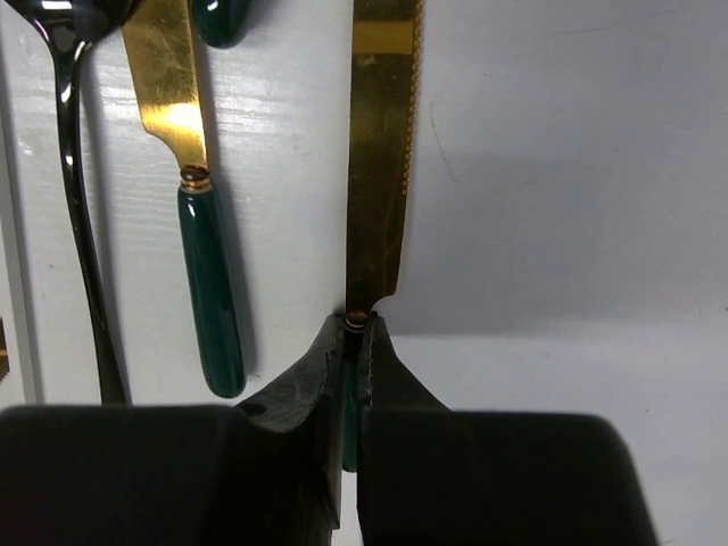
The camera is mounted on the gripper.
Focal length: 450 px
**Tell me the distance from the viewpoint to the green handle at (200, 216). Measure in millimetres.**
Roughly 119mm.

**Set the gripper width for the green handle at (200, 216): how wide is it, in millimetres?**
Roughly 12mm.

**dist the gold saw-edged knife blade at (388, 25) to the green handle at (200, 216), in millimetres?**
Roughly 67mm.

